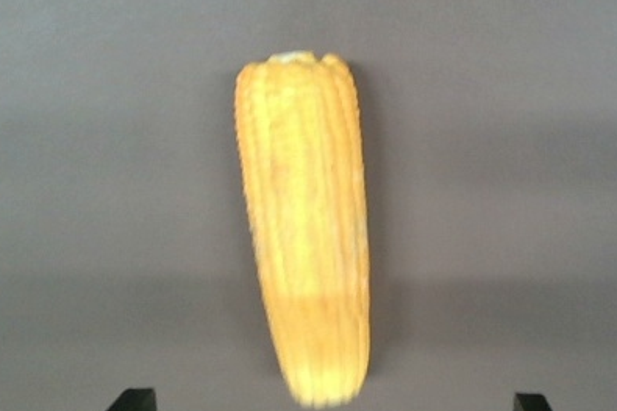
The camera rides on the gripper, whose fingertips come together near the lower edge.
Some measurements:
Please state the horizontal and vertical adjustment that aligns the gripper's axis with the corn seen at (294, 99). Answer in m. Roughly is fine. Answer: 0.02 m left and 0.08 m up
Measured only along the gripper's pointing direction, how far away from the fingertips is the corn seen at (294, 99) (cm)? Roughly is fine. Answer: approx. 8 cm
